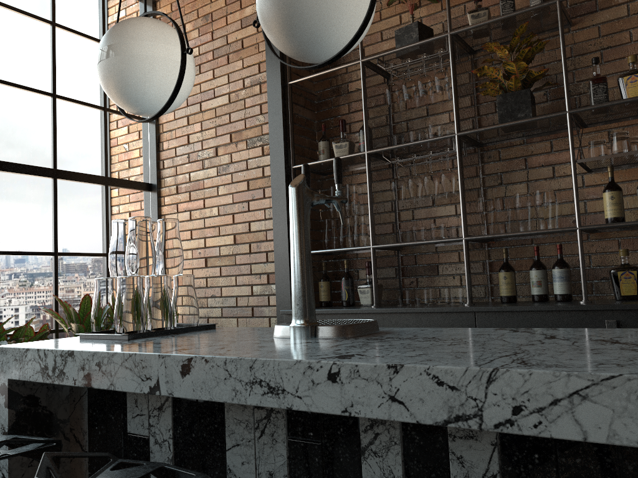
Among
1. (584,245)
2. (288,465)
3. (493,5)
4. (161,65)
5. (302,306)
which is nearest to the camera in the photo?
(288,465)

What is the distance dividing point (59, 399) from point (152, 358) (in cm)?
74

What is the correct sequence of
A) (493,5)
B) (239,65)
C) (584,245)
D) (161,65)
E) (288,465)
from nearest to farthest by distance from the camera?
(288,465), (161,65), (584,245), (493,5), (239,65)

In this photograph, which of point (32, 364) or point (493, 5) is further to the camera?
point (493, 5)

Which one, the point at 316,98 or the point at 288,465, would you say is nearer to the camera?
the point at 288,465

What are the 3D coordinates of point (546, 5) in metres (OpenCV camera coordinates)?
(1.14, -1.17, 2.77)

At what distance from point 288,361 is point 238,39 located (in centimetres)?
328

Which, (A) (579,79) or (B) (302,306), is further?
(A) (579,79)

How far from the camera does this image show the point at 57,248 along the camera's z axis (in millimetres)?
3653

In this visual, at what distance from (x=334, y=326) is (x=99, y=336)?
88 centimetres

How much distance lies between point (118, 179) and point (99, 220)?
0.35 meters

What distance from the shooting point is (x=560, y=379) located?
832mm

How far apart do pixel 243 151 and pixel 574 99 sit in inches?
82.1

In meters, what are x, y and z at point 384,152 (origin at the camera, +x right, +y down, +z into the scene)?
(0.40, -0.53, 3.38)

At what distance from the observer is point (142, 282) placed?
2032mm

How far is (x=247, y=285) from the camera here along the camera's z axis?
3791 mm

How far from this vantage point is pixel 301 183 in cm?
157

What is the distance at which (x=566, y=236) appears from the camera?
300 centimetres

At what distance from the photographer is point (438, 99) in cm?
330

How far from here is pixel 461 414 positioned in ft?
3.00

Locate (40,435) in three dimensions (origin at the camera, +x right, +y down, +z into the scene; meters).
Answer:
(-0.91, 0.64, 1.81)

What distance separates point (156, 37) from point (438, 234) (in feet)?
6.05

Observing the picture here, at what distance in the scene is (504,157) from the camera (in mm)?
3213
